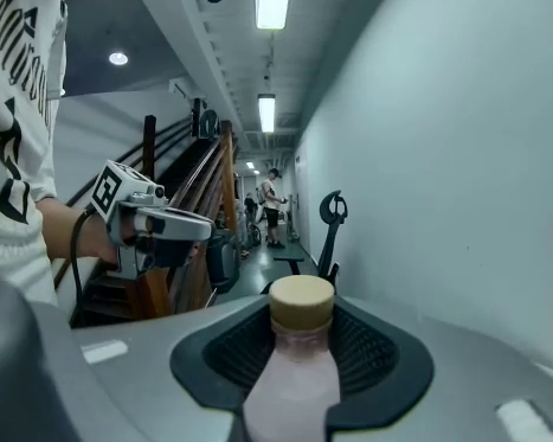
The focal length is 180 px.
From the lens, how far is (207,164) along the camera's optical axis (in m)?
2.171

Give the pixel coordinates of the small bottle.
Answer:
(291,384)

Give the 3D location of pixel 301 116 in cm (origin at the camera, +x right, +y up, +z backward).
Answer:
(42.6, 196.3, -303.0)

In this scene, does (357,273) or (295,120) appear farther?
(295,120)

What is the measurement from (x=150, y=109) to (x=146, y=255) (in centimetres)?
411.8

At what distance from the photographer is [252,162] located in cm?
467.5

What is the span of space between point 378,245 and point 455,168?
0.627 m

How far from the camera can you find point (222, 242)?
224.5 centimetres

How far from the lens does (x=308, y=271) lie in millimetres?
2669

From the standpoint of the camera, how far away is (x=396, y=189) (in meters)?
0.742

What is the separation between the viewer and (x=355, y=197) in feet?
3.954

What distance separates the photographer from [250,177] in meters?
4.972

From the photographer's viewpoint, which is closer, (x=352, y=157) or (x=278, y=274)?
(x=352, y=157)

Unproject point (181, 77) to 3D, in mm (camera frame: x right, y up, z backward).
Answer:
(-3412, 4773, -4827)

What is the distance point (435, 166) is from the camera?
1.590 ft

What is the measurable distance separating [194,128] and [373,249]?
220.97 inches

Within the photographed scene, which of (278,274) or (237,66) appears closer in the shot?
(237,66)

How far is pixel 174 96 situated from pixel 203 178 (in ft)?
12.018
